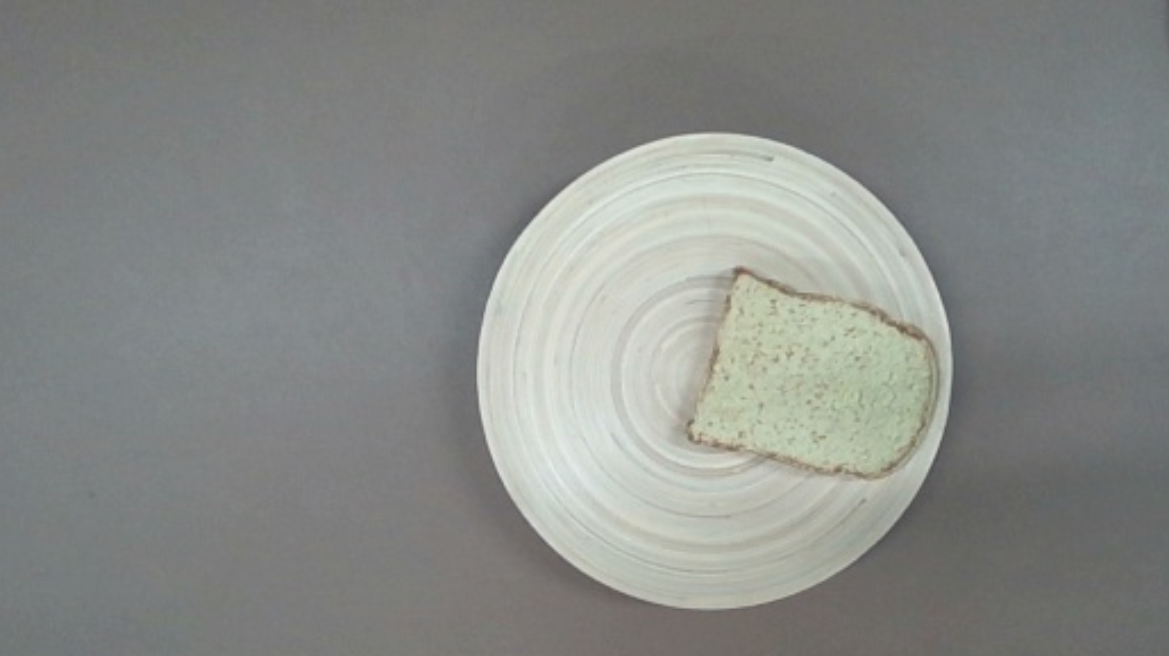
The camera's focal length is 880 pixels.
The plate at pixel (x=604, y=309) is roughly 30 cm across.
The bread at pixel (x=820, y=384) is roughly 14 cm across.
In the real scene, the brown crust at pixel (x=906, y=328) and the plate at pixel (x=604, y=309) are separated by 19 cm, point to point.
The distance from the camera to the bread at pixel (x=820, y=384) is 56 cm.
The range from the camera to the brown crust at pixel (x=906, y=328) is 55 cm.
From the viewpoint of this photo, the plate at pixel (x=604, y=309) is 58 cm away.
